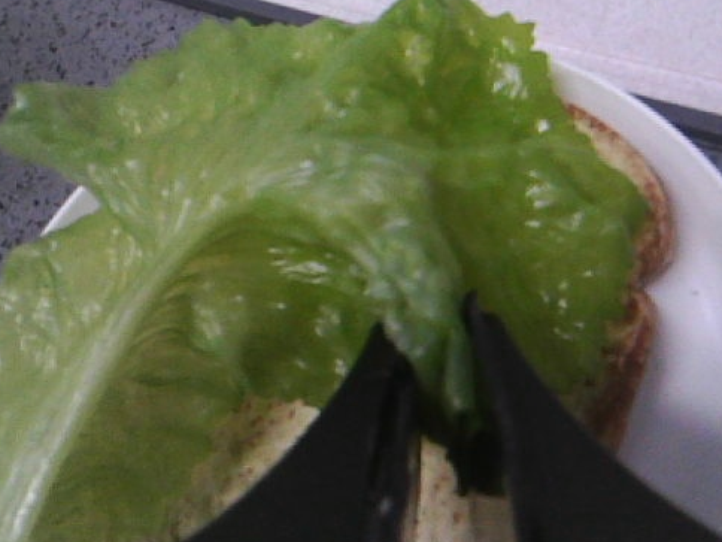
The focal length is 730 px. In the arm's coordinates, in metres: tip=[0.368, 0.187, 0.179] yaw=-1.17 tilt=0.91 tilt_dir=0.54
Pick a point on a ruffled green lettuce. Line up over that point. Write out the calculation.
Ruffled green lettuce: pixel (324, 176)
Spot straight below the gripper: (444, 375)
Gap right in the image ≈ -0.016 m
Gap up in the image ≈ 0.029 m
Image right, in the arm's axes = (cos(yaw), sin(yaw)) = (cos(-1.17), sin(-1.17)) = (0.390, -0.921)
Image up, in the arm's axes = (-sin(yaw), cos(yaw)) = (0.921, 0.390)
Move = gap right × image right + gap up × image up = -0.016 × (0.390, -0.921) + 0.029 × (0.921, 0.390) = (0.020, 0.026) m
Goal = tip + move = (0.368, 0.187) + (0.020, 0.026) = (0.388, 0.213) m
Distance to move = √(0.020² + 0.026²) = 0.033 m
Lined up to begin with (within 0.02 m)? 0.033 ≥ 0.02, so no
